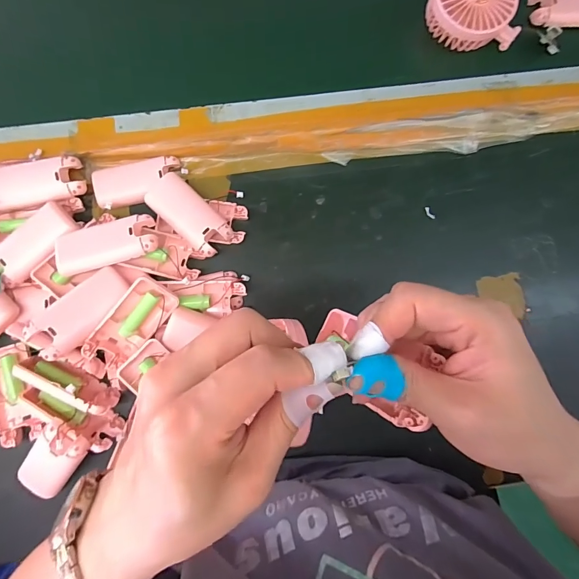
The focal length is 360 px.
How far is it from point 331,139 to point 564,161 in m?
0.28

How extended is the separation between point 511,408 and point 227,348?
128mm

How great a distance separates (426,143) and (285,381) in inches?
14.79

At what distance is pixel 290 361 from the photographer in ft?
0.50

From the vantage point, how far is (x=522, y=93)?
1.289ft

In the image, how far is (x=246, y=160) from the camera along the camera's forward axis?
1.296 feet

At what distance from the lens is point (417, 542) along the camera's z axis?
0.898 feet

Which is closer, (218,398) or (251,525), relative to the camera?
(218,398)

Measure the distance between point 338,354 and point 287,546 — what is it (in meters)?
0.20

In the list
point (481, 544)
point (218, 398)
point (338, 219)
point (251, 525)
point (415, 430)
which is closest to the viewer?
point (218, 398)

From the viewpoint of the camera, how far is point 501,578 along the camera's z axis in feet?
0.81

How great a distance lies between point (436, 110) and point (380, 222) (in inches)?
5.51

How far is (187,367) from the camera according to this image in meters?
0.16

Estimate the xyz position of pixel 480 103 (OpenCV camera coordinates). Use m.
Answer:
(0.213, -0.210, 0.389)

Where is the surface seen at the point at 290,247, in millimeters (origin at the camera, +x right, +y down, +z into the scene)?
(0, -49, 396)

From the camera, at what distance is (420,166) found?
0.42 metres

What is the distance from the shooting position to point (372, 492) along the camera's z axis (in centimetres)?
31.8

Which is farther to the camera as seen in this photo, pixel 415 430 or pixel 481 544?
pixel 481 544

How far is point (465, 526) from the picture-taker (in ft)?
0.93

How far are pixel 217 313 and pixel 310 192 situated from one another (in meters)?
0.17

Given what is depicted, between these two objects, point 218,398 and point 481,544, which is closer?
point 218,398

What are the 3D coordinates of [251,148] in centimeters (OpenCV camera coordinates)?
(-4.3, -16.0, 38.9)

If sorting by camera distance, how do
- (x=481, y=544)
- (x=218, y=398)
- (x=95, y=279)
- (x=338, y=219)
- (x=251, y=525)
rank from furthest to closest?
(x=338, y=219)
(x=95, y=279)
(x=251, y=525)
(x=481, y=544)
(x=218, y=398)
